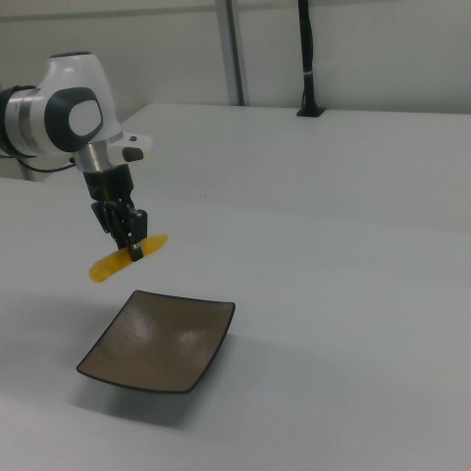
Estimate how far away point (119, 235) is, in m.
1.06
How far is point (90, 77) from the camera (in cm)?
89.4
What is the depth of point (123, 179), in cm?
98.1
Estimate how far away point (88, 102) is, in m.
0.86
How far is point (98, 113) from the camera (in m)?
0.89
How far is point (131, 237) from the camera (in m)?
1.01
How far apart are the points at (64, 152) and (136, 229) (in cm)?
19.2
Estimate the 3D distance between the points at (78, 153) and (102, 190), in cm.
7.1
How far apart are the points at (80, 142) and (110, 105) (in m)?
0.10
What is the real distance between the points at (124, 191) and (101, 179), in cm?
4.4
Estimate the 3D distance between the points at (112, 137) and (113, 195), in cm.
9.6
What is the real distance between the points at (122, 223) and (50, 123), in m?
0.24
